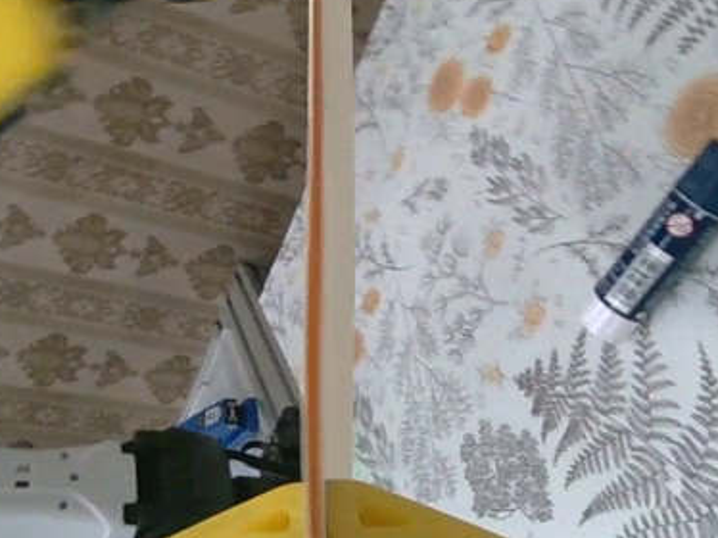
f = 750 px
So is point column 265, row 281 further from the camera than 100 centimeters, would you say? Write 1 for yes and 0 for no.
0

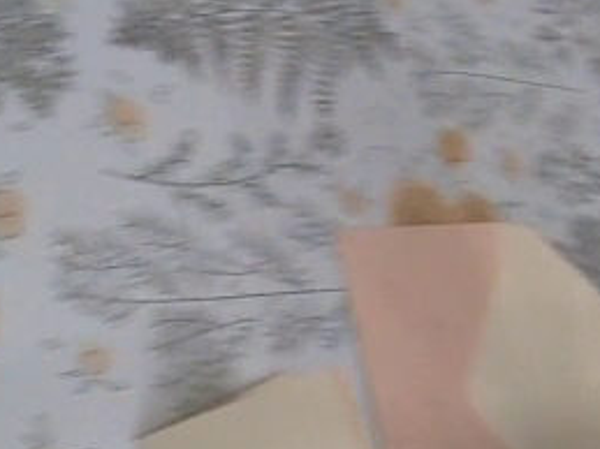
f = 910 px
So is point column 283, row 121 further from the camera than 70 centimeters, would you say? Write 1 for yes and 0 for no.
0

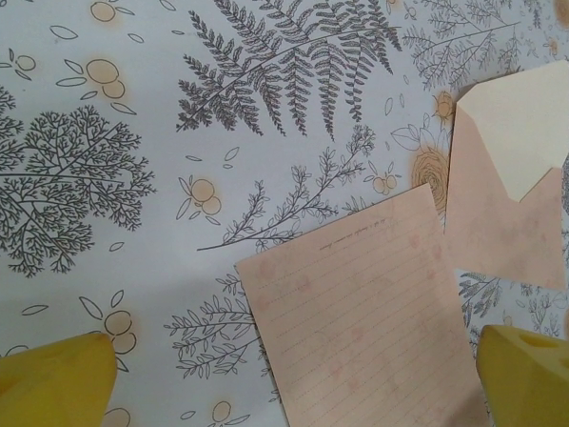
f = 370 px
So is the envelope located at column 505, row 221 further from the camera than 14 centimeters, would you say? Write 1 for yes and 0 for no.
1

